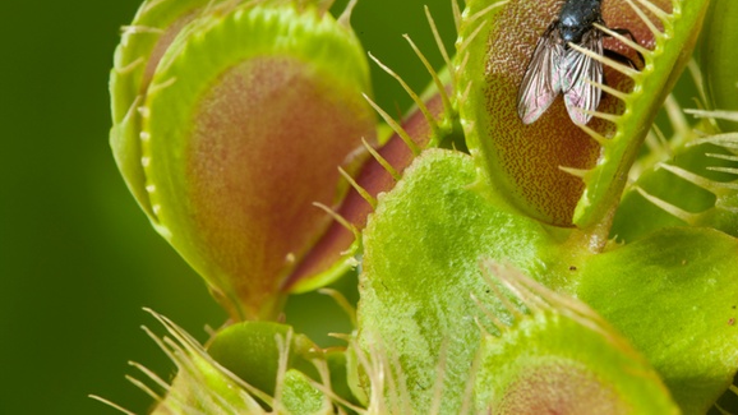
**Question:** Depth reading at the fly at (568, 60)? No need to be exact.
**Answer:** 81 millimetres.

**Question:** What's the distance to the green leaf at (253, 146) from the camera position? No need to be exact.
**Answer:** 94 millimetres.

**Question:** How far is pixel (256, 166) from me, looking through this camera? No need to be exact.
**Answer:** 93 millimetres.

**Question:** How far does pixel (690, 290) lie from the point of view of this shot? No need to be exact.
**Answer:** 80 millimetres.

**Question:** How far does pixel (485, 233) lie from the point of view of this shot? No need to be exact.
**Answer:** 82 millimetres.

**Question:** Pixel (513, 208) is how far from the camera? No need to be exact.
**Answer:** 82 millimetres.

